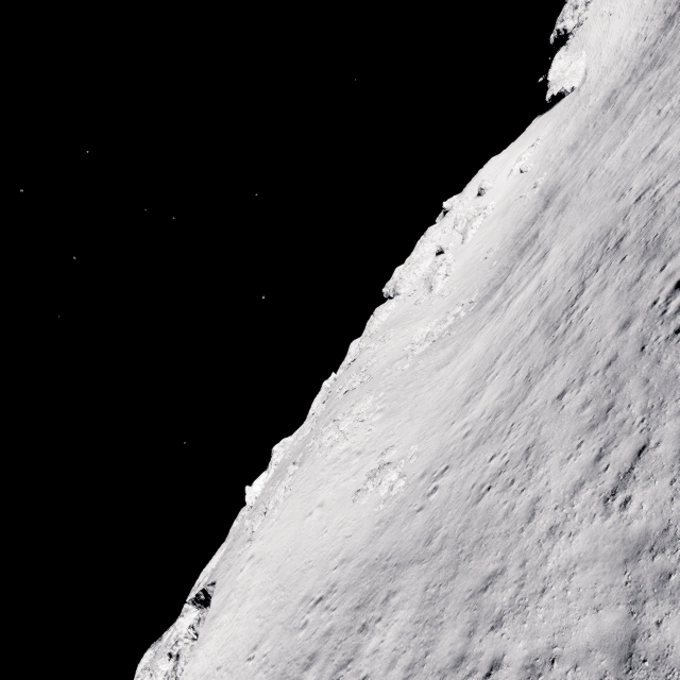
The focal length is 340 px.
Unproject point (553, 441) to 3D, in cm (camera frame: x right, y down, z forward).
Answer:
(687, 327, 1096)

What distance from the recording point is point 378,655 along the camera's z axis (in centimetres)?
1091

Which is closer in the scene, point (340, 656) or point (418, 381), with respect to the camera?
point (340, 656)

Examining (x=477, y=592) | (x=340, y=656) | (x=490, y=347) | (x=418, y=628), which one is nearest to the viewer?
(x=477, y=592)

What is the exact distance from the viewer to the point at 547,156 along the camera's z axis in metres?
59.4

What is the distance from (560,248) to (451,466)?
18059 mm

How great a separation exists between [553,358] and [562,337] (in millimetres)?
1281

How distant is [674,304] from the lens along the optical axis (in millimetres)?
10172

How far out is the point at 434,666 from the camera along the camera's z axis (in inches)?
347

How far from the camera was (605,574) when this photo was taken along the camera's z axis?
6773 mm

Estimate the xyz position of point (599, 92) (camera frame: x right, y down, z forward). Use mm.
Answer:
(42477, -40392, 55594)

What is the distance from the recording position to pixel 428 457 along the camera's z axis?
61.2 ft

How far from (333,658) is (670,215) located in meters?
21.9

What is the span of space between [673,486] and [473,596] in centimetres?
572

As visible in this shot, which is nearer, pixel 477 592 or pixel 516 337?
pixel 477 592

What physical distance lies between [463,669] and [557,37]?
374 feet

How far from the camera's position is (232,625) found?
22750 millimetres

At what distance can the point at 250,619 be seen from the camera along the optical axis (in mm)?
21156

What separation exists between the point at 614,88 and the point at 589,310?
57231 mm

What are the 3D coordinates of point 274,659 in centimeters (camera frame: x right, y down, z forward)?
(-307, 1500, 1598)

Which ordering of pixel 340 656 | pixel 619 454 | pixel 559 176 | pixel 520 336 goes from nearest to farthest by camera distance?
pixel 619 454, pixel 340 656, pixel 520 336, pixel 559 176

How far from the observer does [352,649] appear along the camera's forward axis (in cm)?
1223

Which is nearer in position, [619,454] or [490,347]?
[619,454]
